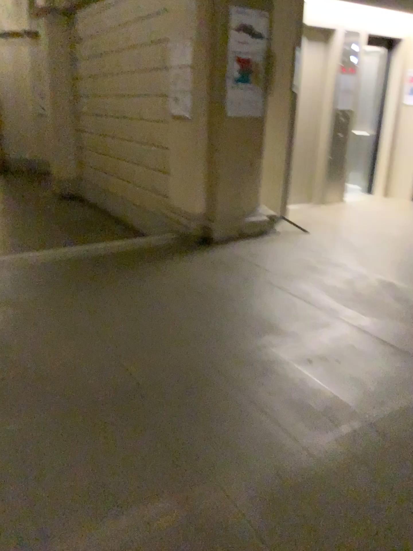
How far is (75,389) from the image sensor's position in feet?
7.22

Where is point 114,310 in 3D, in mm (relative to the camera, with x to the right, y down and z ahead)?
(-605, 267, 3051)

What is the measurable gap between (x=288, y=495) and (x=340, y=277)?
2.38 metres

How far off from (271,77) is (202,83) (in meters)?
0.84

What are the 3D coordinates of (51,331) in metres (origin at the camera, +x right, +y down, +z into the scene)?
(-0.92, 0.37, 2.76)

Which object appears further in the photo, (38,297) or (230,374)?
(38,297)

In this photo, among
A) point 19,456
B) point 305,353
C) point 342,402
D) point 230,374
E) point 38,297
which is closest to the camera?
point 19,456

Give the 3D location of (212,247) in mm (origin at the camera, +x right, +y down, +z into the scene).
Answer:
(71, -212, 4469)

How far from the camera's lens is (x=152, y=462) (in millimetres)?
1762

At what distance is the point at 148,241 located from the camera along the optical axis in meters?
4.58

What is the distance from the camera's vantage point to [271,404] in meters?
2.13

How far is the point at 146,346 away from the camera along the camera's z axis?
8.54 ft

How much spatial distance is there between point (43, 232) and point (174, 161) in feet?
5.05

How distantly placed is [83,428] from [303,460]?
2.97 feet

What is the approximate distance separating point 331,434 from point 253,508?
53 centimetres

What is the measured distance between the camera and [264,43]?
441cm

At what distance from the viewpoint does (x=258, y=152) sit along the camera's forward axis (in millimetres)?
4703

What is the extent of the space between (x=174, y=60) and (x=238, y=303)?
264cm

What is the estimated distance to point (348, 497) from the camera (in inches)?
64.3

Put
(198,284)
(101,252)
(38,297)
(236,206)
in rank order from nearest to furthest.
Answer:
(38,297) < (198,284) < (101,252) < (236,206)

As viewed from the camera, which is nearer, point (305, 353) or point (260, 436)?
point (260, 436)

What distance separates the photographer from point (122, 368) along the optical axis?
7.83 feet

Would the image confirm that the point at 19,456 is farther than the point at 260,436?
No
